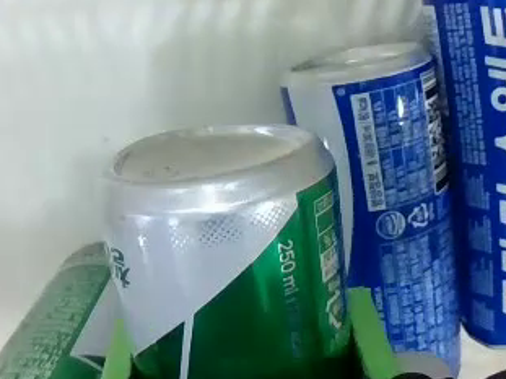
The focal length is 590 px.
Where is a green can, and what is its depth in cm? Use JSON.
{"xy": [222, 215], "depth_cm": 10.4}
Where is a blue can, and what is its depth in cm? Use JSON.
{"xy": [505, 34], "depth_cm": 16.3}
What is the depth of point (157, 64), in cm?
22.4
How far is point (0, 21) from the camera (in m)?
0.224
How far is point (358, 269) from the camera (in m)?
0.190
